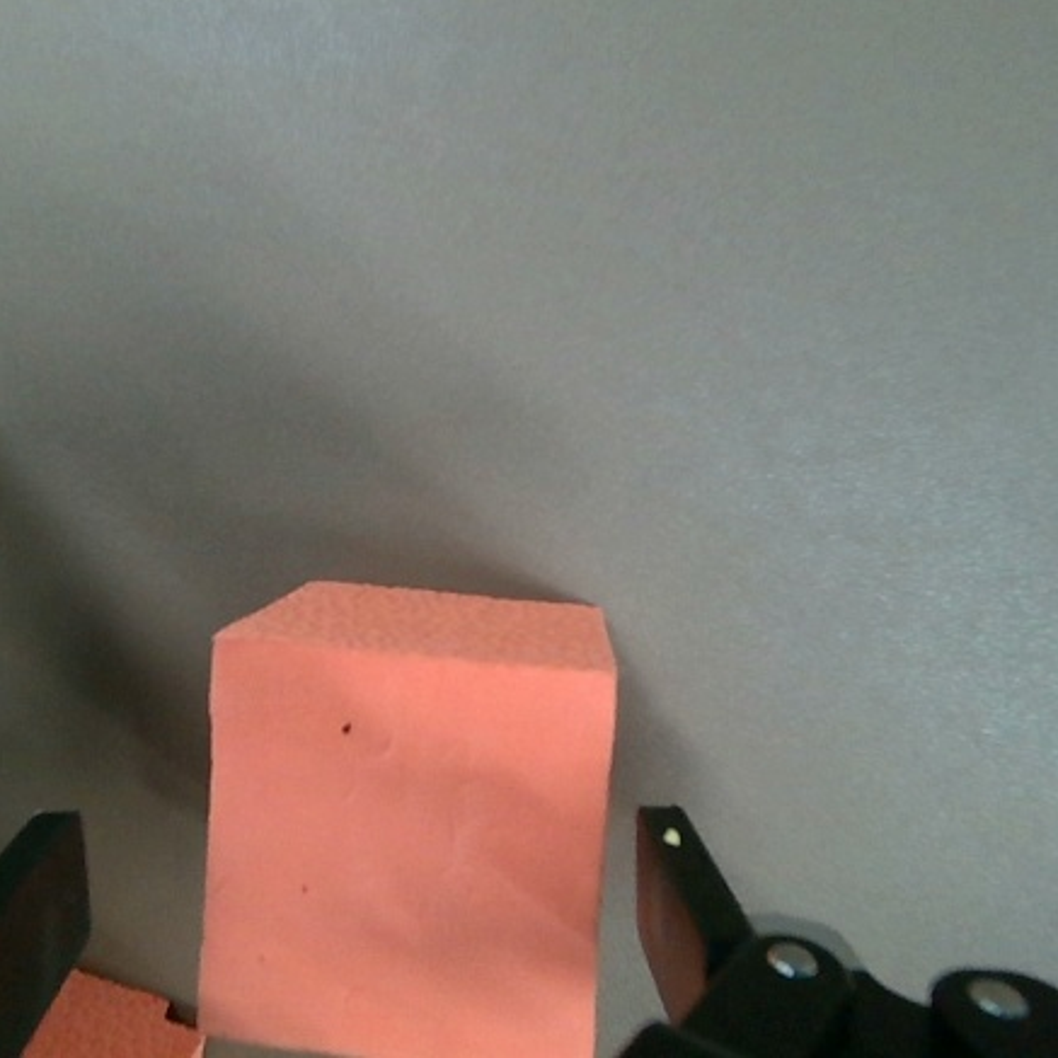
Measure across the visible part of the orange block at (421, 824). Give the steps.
Actual size ≈ 5.4 cm
Edges: (210, 811), (602, 836)
Size in pixels = √((602 - 210)² + (836 - 811)²) = 393 px
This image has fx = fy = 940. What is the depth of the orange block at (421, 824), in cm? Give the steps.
Depth = focal length · actual size / size in pixels = 940 · 5.4 / 393 = 12.9 cm
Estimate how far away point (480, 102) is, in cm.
18.6
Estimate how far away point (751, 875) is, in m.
0.183
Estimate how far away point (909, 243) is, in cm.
17.6
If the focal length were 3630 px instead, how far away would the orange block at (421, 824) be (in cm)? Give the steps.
Depth = focal length · actual size / size in pixels = 3630 · 5.4 / 393 = 49.9 cm
